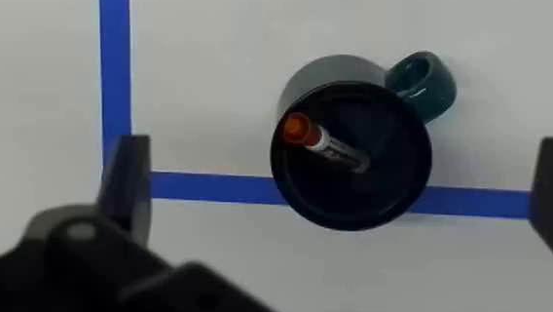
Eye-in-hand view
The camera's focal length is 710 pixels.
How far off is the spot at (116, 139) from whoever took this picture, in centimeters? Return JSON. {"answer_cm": 56.5}
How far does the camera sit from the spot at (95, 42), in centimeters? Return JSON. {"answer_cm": 53.3}
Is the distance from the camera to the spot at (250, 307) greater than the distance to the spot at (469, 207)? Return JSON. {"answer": false}
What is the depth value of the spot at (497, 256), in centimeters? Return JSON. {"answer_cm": 59.7}
